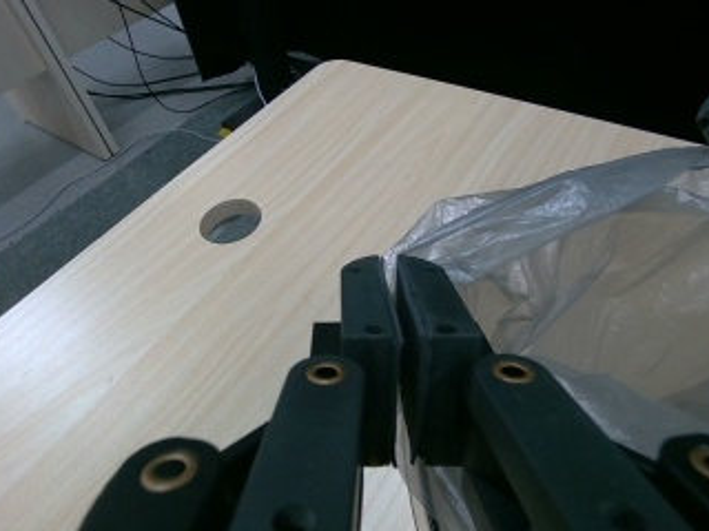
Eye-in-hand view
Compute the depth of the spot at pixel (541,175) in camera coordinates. Approx. 14.8 inches
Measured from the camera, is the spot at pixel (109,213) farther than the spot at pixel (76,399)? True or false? True
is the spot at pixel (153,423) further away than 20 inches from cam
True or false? False
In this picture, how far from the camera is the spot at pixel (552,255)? Approx. 5.3 inches
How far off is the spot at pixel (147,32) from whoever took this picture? Approx. 82.3 inches
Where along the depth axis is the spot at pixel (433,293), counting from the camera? Approx. 3.6 inches
